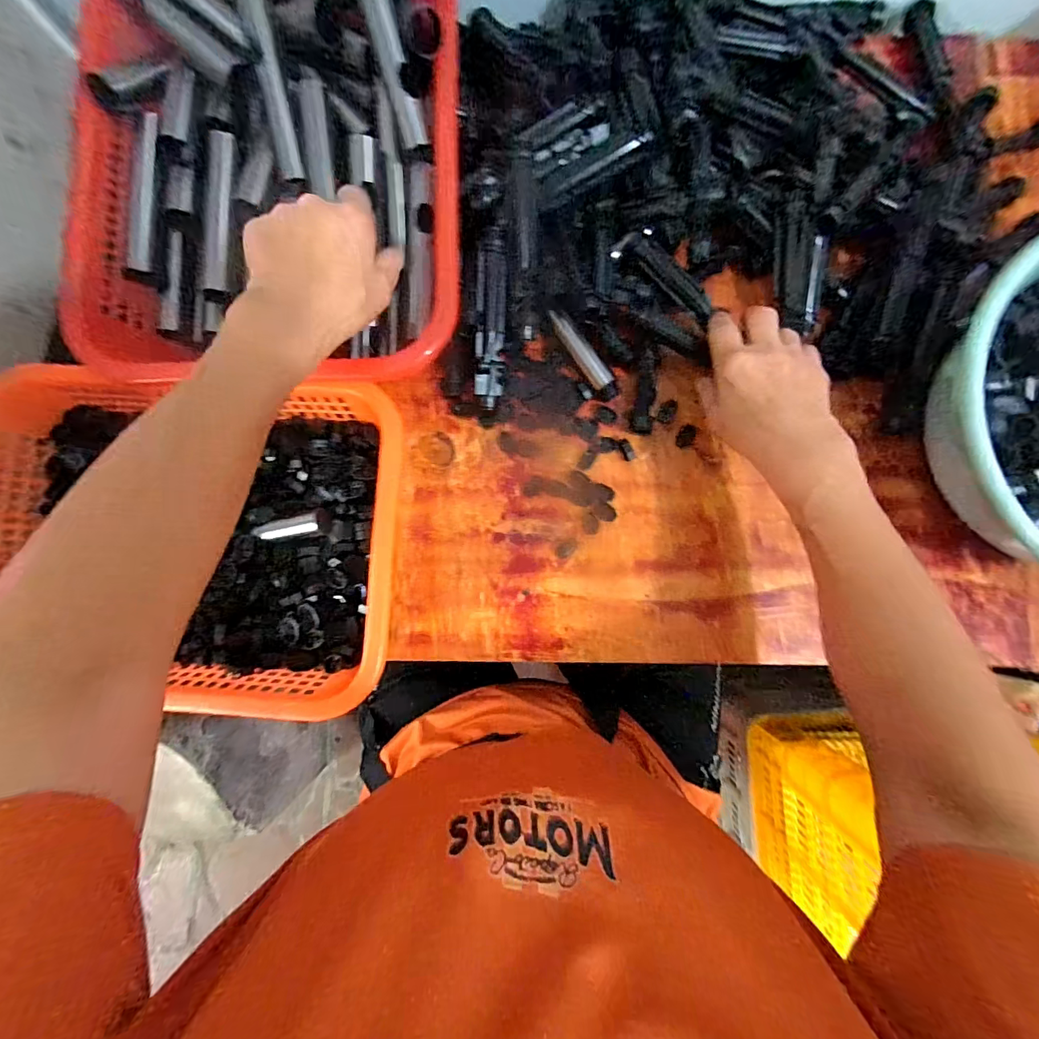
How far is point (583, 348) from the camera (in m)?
0.401
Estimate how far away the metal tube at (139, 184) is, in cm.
37.0
